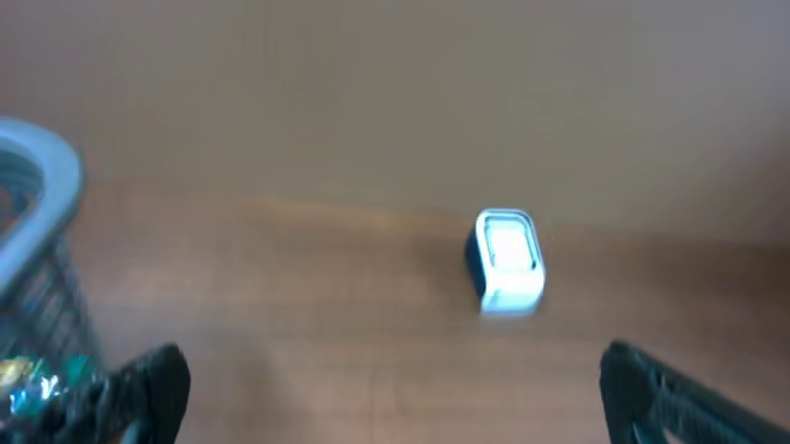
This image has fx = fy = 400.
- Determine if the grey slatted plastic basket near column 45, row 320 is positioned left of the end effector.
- Yep
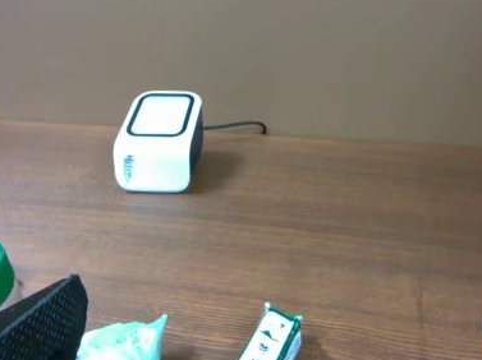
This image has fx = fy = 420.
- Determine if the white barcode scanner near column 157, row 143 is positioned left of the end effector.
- Yep
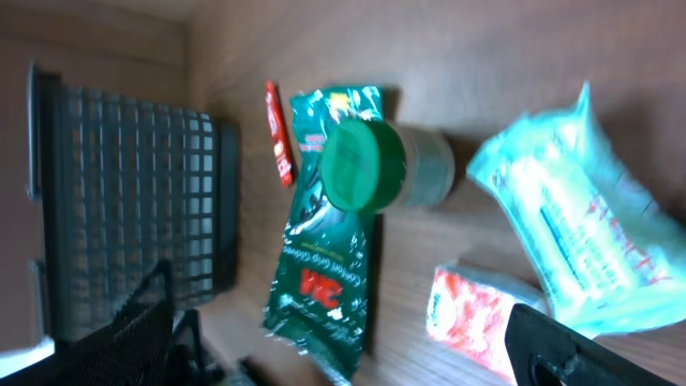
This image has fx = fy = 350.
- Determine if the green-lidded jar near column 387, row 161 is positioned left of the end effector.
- Nope
